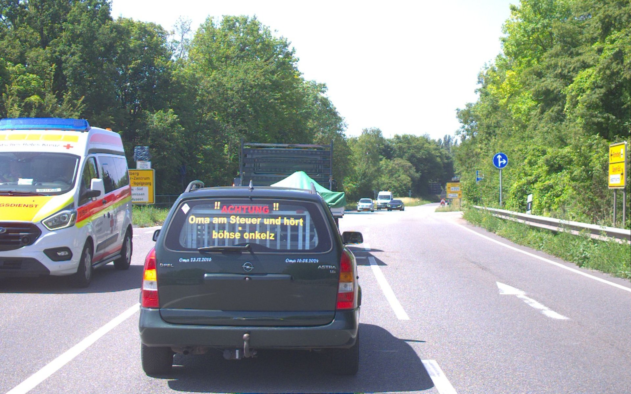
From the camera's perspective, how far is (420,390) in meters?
8.19

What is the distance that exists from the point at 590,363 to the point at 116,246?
30.3 feet

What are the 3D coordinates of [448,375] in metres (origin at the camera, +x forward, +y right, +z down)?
(8.83, 1.06, 1.43)

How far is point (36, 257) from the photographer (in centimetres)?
1539

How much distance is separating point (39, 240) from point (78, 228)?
1.83 ft

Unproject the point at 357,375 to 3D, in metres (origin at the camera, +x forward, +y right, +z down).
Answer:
(8.24, 0.32, 1.33)

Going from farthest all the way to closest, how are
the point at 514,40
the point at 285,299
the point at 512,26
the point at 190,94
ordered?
the point at 190,94 > the point at 512,26 > the point at 514,40 > the point at 285,299

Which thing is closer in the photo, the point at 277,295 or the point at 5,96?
the point at 277,295

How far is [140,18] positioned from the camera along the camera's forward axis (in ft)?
256

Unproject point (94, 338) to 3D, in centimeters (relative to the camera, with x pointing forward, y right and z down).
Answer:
(1055, -205, 136)

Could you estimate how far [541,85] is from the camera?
163ft

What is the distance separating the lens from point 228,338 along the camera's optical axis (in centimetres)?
783

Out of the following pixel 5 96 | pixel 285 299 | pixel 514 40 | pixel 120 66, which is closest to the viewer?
pixel 285 299

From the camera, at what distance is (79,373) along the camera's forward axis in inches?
343

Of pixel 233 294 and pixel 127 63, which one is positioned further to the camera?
pixel 127 63

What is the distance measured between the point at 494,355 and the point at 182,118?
6534cm

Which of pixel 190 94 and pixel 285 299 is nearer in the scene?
pixel 285 299

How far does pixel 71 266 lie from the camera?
15.4m

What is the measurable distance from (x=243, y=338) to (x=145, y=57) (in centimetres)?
6481

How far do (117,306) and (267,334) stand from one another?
233 inches

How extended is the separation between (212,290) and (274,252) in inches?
28.5

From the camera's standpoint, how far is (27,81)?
197ft

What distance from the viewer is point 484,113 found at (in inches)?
3148
